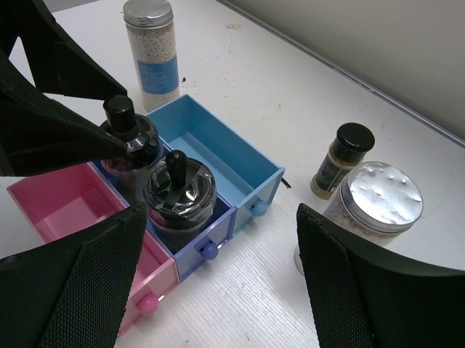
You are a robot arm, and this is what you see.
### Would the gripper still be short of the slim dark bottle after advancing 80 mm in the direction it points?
yep

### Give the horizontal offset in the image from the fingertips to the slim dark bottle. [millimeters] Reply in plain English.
The lateral shift required before the jaws line up with the slim dark bottle is 127 mm to the right.

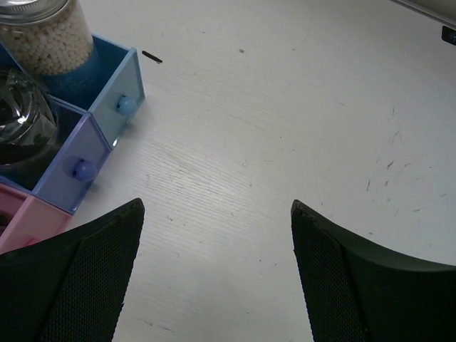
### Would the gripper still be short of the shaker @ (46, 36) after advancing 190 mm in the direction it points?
nope

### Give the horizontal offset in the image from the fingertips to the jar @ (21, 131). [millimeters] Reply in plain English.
The lateral shift required before the jaws line up with the jar @ (21, 131) is 123 mm to the left.

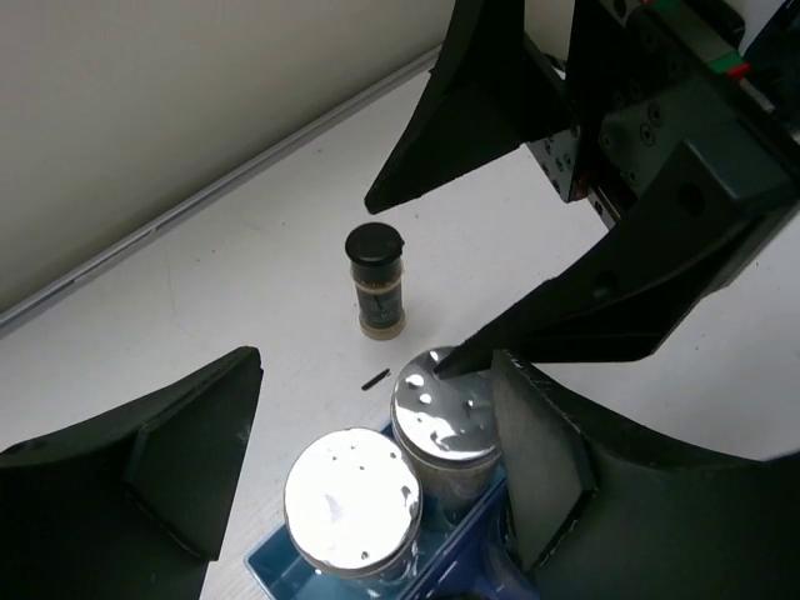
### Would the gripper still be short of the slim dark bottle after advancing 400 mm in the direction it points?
nope

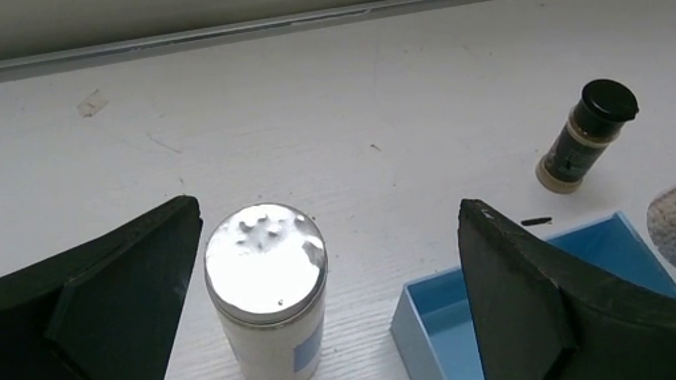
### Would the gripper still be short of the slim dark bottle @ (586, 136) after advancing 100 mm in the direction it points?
yep

